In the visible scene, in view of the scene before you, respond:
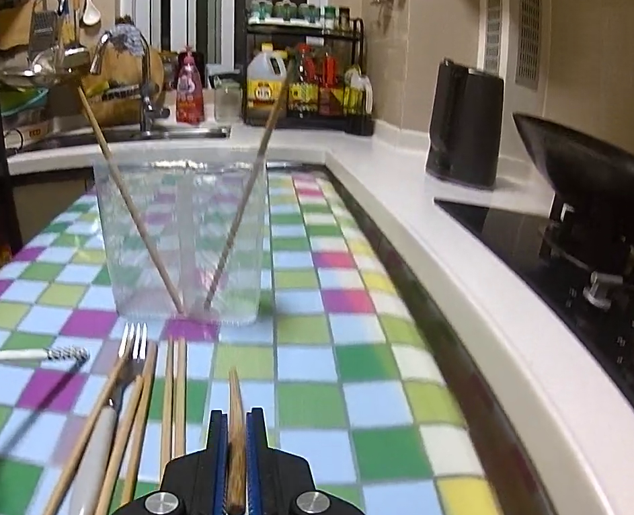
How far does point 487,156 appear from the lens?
77.4 cm

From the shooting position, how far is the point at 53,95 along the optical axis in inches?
47.92

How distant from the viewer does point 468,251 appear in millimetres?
463

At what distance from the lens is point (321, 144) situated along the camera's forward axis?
40.84 inches

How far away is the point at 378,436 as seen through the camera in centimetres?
26.4

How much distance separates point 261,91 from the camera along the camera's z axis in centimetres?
125.3

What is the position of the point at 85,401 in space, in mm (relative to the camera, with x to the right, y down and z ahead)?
(-169, 104, 256)

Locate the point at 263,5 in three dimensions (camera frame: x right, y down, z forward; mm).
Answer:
(-130, -845, 1180)

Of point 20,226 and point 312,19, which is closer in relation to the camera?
point 20,226

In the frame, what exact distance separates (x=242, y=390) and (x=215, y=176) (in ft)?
0.554

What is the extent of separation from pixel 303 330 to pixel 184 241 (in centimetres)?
13.3

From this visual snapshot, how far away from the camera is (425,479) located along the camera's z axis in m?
0.232

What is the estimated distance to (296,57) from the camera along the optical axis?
4.047ft

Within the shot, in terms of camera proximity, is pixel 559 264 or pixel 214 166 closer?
pixel 214 166

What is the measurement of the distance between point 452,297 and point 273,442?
0.721ft

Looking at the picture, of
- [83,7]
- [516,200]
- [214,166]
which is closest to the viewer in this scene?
[214,166]

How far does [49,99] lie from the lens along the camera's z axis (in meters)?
1.214

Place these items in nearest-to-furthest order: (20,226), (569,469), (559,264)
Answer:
(569,469)
(559,264)
(20,226)

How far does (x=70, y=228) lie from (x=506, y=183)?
942 mm

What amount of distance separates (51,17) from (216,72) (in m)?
0.683

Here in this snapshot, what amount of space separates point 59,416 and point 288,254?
334 millimetres

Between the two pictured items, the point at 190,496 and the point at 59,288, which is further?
the point at 59,288

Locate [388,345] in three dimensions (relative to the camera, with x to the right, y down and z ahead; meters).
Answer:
(0.066, 0.076, 0.360)
